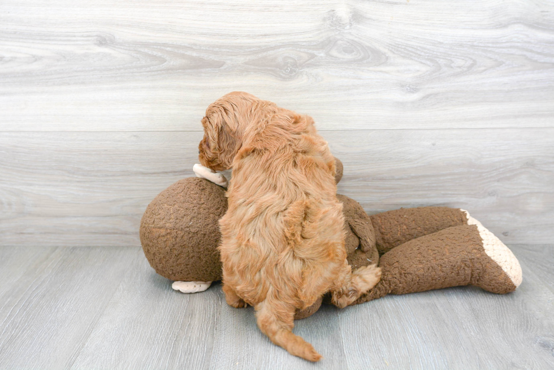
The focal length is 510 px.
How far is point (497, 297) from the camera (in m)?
0.709
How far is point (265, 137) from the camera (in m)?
0.620
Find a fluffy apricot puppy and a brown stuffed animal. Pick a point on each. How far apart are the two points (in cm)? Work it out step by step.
Fluffy apricot puppy: pixel (280, 216), depth ~ 59.6 cm
Brown stuffed animal: pixel (366, 238), depth ~ 71.8 cm
Difference in the image plane ~ 13.0 cm
Depth difference = 71.8 - 59.6 = 12.2 cm
Straight-line distance = sqrt(difference in the image plane**2 + depth difference**2) = sqrt(13.0**2 + 12.2**2) = 17.8 cm
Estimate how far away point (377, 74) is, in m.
0.771
